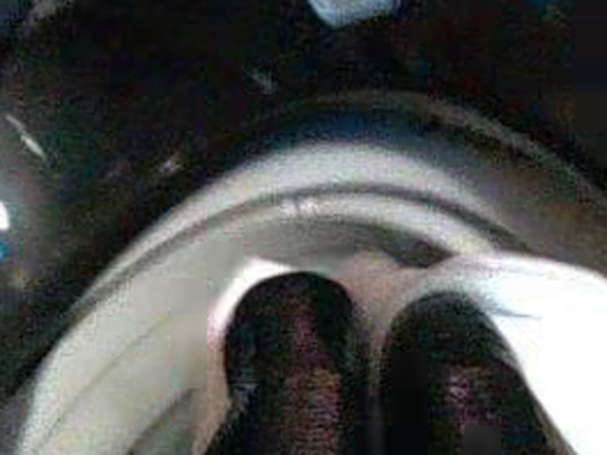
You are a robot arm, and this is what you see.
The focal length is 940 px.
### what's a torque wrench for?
It tightens a bolt or nut to a set torque.

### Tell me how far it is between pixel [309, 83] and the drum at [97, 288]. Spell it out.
seventeen centimetres

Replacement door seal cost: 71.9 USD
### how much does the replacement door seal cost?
The replacement door seal costs 71.9 USD.

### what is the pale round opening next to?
It's next to a glossy black surface that curves around it.

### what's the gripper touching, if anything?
It looks to be touching some white fabric.

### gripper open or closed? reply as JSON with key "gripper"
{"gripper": "open"}

